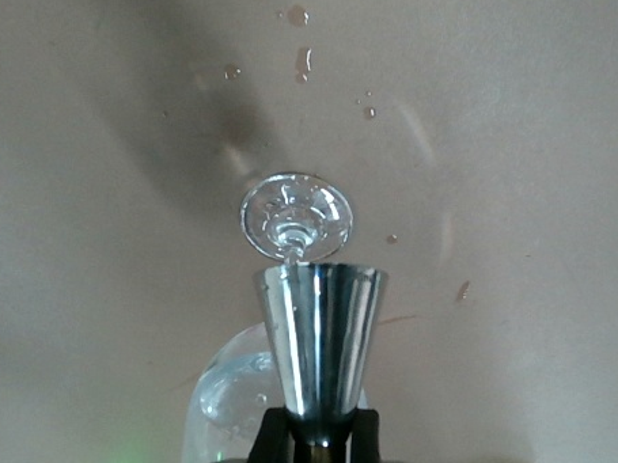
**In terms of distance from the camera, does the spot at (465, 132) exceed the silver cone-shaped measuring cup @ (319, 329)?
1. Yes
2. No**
1

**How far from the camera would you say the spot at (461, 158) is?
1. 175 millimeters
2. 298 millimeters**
2

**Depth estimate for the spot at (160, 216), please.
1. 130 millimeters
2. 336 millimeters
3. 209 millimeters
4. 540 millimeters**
2

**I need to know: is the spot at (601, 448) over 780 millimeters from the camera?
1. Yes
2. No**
2

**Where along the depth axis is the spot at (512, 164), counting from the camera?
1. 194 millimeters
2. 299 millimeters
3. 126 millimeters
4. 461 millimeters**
2

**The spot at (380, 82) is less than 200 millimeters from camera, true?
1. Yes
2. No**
2

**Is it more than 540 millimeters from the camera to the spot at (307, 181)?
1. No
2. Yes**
1

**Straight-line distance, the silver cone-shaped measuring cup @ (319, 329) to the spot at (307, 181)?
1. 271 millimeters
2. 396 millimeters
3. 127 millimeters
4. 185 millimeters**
4

